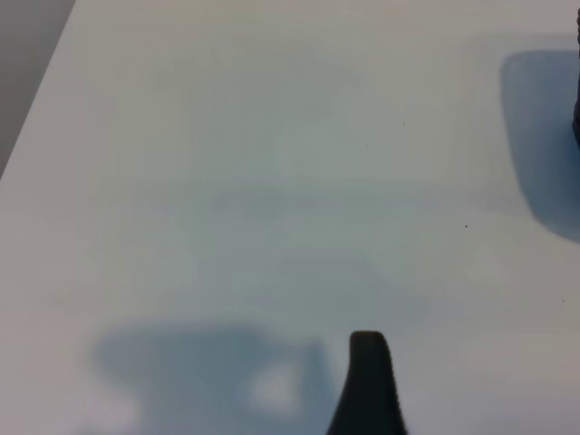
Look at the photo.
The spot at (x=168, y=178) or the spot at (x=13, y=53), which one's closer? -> the spot at (x=168, y=178)
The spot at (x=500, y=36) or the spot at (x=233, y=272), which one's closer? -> the spot at (x=233, y=272)
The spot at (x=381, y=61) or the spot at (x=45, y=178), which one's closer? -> the spot at (x=45, y=178)
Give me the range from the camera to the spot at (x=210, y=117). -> 40.6 centimetres
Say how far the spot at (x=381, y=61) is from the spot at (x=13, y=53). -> 46.8 centimetres
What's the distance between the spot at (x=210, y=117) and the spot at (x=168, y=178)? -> 7.0 centimetres
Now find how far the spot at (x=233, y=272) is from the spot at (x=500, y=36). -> 34.8 centimetres
